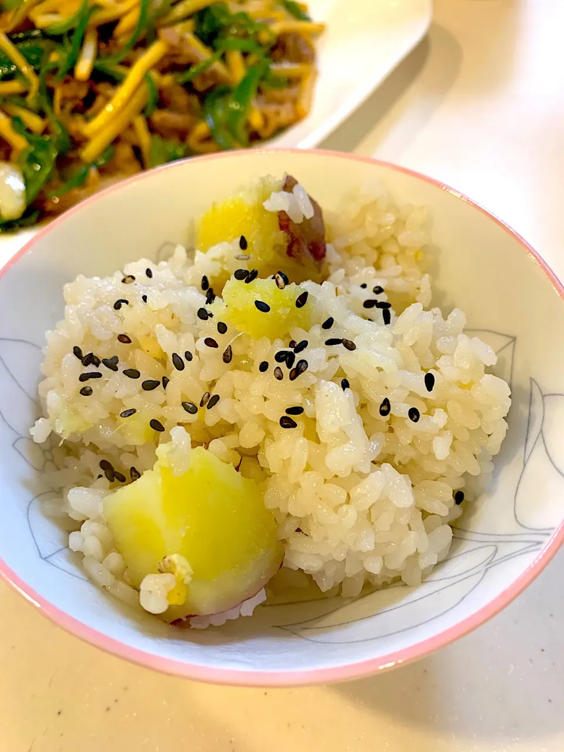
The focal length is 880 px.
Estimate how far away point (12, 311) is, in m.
0.181
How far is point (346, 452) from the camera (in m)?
0.157
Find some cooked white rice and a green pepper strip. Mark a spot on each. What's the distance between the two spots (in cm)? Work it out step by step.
Cooked white rice: at (310, 479), depth ≈ 15.9 cm
Green pepper strip: at (244, 101), depth ≈ 27.3 cm
Offset in the image plane ≈ 10.5 cm
Depth offset = 27.3 − 15.9 = 11.4 cm
Total distance = √(offset in the image plane² + depth offset²) = √(10.5² + 11.4²) = 15.5 cm
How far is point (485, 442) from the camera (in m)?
0.167
